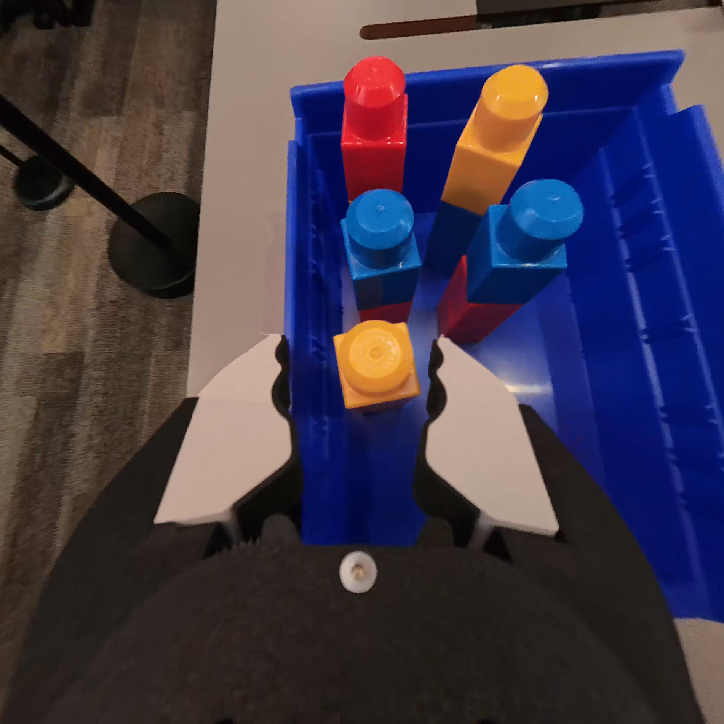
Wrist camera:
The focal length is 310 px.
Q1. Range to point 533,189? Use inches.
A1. Estimated at 4.5 in.

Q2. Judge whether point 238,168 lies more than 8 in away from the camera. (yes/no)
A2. yes

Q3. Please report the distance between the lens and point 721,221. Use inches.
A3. Point 721,221 sits about 5.7 in away.

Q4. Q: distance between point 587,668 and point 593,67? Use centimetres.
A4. Roughly 25.4 cm in a straight line.

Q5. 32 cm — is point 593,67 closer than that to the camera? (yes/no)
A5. yes

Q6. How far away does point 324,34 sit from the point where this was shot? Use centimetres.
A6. It's roughly 31.0 cm from the lens.

